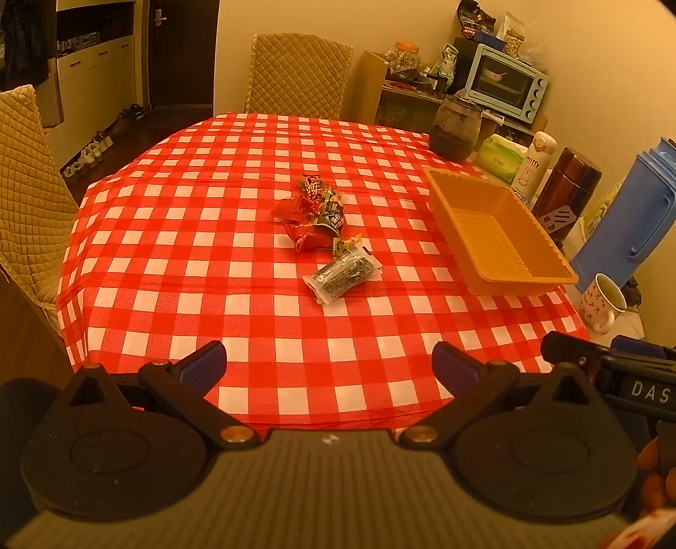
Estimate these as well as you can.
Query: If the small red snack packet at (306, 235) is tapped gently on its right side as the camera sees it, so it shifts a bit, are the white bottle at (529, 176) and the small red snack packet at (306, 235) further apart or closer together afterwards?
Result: Further apart
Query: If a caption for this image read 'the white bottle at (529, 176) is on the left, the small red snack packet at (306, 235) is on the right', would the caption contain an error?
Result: Yes
